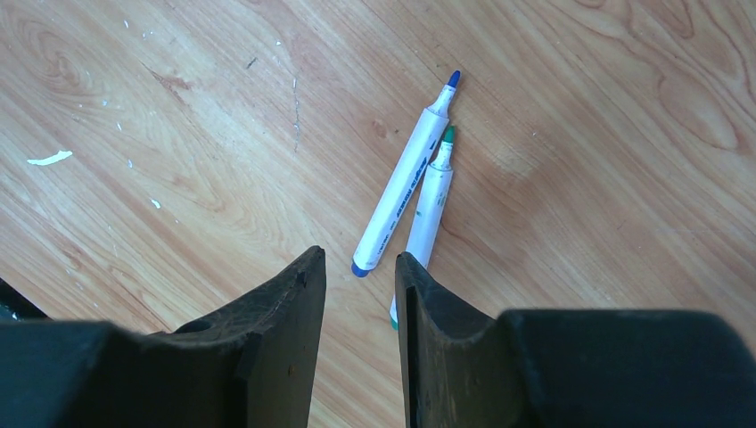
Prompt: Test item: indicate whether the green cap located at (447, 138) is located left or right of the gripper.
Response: The green cap located at (447, 138)? right.

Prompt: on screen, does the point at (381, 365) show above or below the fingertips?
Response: In the picture, the point at (381, 365) is below the fingertips.

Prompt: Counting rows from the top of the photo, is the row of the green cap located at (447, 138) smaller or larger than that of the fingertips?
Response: The row number is smaller for the green cap located at (447, 138).

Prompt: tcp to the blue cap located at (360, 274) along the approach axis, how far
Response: I'd say 2.3 cm.

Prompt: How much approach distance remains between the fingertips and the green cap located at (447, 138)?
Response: About 5.7 cm, forward only.

